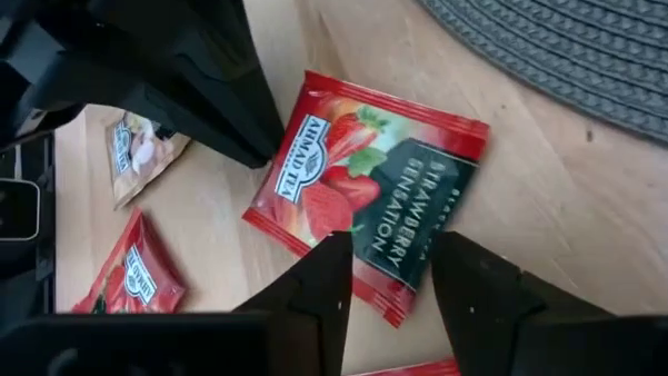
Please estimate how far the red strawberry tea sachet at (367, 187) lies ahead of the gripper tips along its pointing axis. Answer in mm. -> The gripper's remaining advance to be level with the red strawberry tea sachet at (367, 187) is 18 mm.
